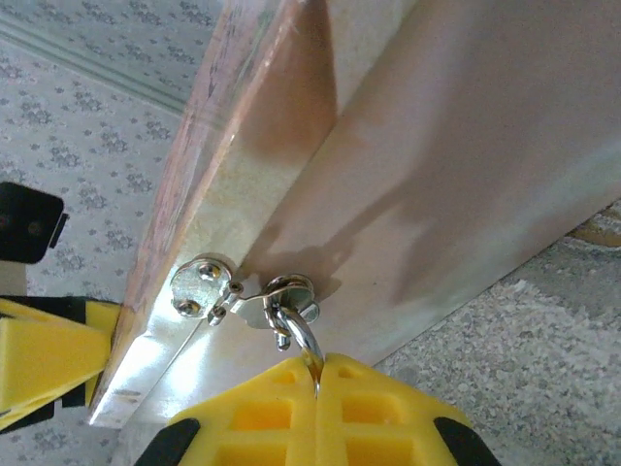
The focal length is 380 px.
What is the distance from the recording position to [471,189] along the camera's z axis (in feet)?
0.247

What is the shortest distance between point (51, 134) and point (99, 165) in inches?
3.57

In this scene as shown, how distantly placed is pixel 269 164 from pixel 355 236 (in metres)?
0.028

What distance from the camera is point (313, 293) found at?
9.2 centimetres

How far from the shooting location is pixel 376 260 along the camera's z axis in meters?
0.090

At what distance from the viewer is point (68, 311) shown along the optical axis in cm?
22.2

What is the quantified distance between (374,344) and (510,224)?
0.060 meters

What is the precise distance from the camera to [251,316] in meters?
0.094

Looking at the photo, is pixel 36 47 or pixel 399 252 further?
pixel 36 47

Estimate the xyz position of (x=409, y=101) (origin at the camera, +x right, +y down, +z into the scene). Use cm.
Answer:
(1.5, -2.0, 5.7)

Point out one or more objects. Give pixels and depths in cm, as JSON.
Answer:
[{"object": "padlock", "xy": [303, 335], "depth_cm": 8.5}, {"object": "clasp", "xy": [202, 283], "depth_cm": 8.3}, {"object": "box", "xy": [466, 175], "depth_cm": 7.2}]

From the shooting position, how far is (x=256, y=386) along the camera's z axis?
0.249 ft

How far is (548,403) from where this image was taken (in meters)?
0.087

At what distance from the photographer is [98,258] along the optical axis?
68.3 cm

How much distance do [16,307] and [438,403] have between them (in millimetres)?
177

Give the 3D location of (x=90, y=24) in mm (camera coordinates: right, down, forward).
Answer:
(-365, -345, 619)

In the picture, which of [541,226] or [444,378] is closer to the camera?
[541,226]

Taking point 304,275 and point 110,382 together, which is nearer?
point 304,275
